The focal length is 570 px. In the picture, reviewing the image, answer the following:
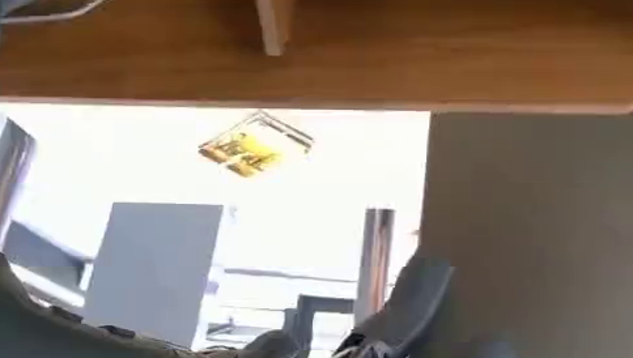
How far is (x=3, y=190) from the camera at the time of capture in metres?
1.38

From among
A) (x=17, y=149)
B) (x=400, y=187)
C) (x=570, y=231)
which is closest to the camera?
(x=570, y=231)

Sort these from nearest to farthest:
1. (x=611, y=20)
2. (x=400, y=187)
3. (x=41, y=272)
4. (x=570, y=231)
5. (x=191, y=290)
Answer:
(x=611, y=20) → (x=570, y=231) → (x=400, y=187) → (x=191, y=290) → (x=41, y=272)

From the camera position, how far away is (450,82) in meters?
0.14

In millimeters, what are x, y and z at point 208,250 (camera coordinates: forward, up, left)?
(1047, -133, 196)

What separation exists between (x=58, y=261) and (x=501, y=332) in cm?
386.6

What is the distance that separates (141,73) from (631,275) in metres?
0.15

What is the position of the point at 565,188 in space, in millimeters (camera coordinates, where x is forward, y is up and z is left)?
(195, -3, -89)

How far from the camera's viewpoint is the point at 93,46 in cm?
16.4

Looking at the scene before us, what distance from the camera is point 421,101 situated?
0.464ft

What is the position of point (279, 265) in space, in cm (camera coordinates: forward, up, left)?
(328.9, -51.2, 21.2)

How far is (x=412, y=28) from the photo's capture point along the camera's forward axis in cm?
15.0

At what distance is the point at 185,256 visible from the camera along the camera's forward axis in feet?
3.40

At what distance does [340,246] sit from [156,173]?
2.39 m

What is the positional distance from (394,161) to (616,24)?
32.9 cm

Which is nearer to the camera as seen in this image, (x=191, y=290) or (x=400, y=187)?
(x=400, y=187)

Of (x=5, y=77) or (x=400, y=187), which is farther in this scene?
(x=400, y=187)

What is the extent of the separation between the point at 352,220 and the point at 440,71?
96.31 inches

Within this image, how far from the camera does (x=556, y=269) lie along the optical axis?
0.550 ft

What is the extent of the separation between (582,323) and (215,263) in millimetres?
943

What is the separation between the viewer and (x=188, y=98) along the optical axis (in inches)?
6.06

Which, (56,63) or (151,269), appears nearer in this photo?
(56,63)

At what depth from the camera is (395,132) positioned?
0.43 m
